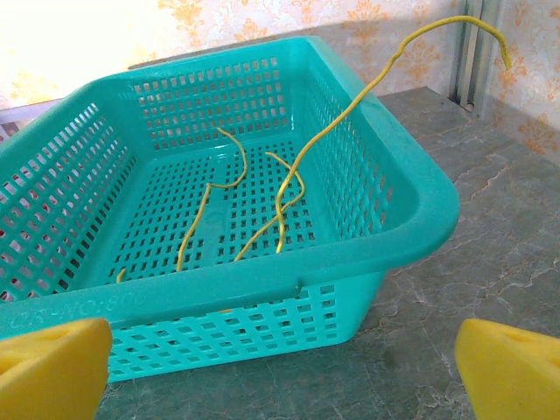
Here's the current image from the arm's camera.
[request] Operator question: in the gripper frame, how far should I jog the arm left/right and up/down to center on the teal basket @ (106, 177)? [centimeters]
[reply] Left by 17.5 cm, then down by 4.8 cm
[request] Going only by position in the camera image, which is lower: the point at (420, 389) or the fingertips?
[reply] The point at (420, 389)
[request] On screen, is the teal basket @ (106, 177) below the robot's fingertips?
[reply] No
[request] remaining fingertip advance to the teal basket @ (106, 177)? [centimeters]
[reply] Approx. 24.6 cm
